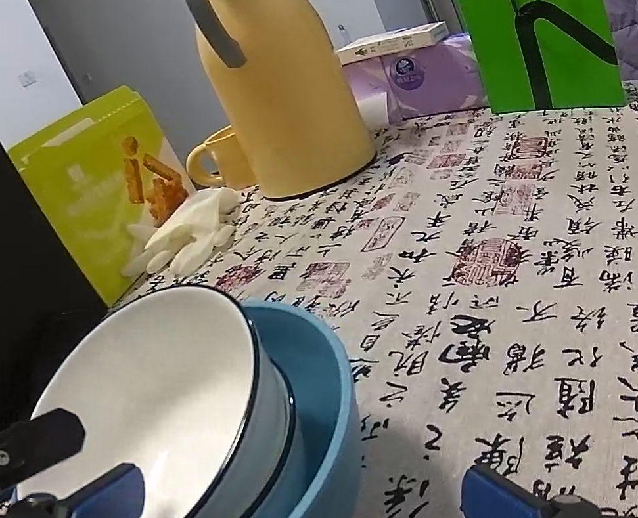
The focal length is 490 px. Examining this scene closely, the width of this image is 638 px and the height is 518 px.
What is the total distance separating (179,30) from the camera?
320.2 cm

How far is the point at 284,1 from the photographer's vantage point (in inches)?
18.28

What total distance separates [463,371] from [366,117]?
46.6cm

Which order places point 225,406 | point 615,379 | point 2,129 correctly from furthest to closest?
1. point 2,129
2. point 615,379
3. point 225,406

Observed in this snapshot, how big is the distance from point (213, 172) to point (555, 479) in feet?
2.11

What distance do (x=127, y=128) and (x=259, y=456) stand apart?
52.0cm

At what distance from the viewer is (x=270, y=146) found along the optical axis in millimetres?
522

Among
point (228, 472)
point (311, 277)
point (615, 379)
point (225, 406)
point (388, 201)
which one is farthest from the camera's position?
point (388, 201)

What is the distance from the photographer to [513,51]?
20.68 inches

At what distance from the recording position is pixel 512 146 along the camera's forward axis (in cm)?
46.5

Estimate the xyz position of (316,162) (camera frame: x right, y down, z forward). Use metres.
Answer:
(-0.002, -0.105, 0.525)

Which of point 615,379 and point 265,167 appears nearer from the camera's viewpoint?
point 615,379

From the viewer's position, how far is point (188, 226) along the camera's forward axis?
1.664 feet

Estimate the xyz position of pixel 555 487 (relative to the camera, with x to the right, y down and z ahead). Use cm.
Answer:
(9.5, 8.5, 16.1)

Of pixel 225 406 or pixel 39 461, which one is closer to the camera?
pixel 39 461

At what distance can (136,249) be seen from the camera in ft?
1.73

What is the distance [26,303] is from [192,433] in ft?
1.05

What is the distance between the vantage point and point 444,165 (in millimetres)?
480

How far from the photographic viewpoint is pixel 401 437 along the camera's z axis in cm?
21.3

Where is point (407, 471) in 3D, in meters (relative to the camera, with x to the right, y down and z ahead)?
(0.039, 0.091, 0.195)

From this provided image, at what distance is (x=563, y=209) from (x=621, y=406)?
0.624 ft

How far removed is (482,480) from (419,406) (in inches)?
4.32

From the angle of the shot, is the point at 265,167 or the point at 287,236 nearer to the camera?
the point at 287,236
